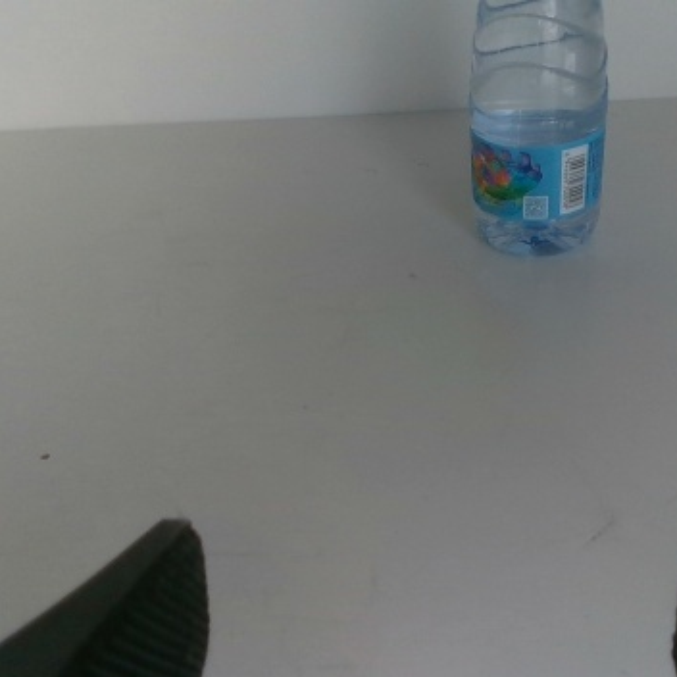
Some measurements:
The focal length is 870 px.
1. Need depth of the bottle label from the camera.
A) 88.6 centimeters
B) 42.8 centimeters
B)
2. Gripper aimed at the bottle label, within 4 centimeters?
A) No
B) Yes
A)
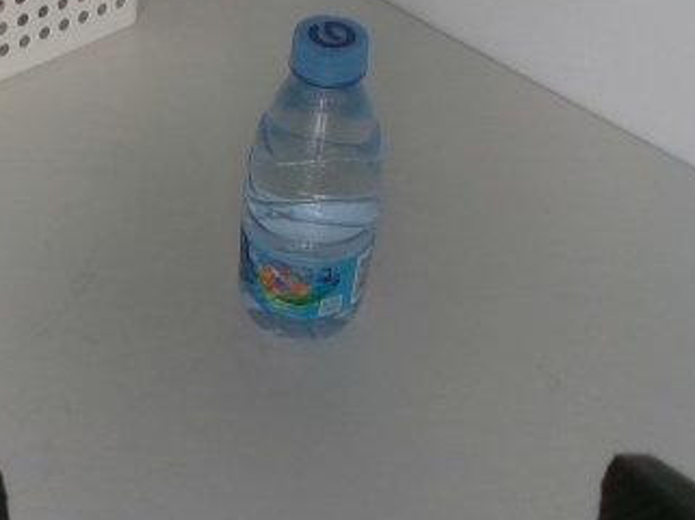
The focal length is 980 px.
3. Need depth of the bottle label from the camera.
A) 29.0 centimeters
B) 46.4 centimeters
B)
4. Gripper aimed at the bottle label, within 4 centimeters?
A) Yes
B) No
B)
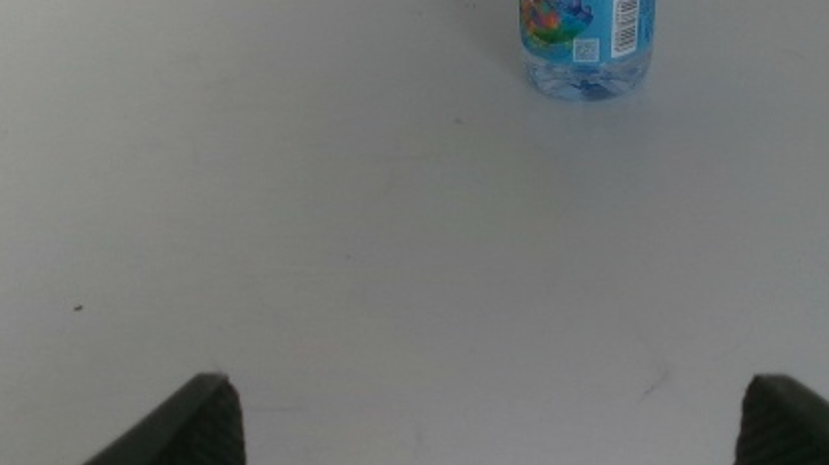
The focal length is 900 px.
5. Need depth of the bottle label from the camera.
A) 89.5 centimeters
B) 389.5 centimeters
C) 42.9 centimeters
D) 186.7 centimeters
C)
